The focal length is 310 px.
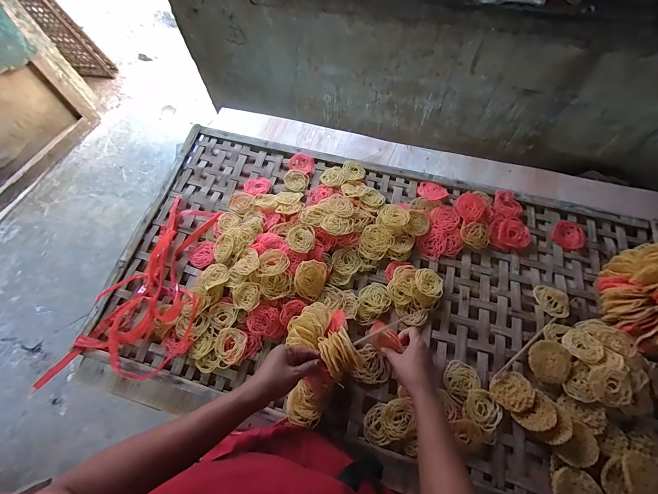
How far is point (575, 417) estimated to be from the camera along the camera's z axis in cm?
52.5

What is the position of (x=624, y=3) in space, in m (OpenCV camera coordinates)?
(0.837, -0.688, 0.881)

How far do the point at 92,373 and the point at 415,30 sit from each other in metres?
1.289

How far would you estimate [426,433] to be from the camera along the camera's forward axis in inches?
17.58

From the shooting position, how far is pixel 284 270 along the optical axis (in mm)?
656

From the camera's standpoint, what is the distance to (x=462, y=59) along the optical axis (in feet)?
3.469

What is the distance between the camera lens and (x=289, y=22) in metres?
1.074

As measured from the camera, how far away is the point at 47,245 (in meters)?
1.491

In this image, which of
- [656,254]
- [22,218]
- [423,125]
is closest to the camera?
[656,254]

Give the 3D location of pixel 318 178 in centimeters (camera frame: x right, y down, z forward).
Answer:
(-2.7, -17.5, 79.4)

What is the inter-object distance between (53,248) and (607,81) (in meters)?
2.324

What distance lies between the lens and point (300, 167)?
31.67 inches

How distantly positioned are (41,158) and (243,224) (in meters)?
1.613

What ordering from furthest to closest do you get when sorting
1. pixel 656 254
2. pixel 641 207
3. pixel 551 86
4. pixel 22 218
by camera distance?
pixel 22 218
pixel 551 86
pixel 641 207
pixel 656 254

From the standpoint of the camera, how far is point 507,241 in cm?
69.4

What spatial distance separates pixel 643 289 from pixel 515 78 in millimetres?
857

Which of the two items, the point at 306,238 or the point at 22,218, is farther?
the point at 22,218

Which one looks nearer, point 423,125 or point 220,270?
point 220,270

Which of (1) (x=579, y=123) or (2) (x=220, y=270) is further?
(1) (x=579, y=123)

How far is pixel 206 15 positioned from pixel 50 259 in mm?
1295

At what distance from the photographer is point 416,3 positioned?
37.77 inches

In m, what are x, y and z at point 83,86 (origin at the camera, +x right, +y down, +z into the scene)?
(-1.321, -0.861, 1.674)

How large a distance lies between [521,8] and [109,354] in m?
1.371
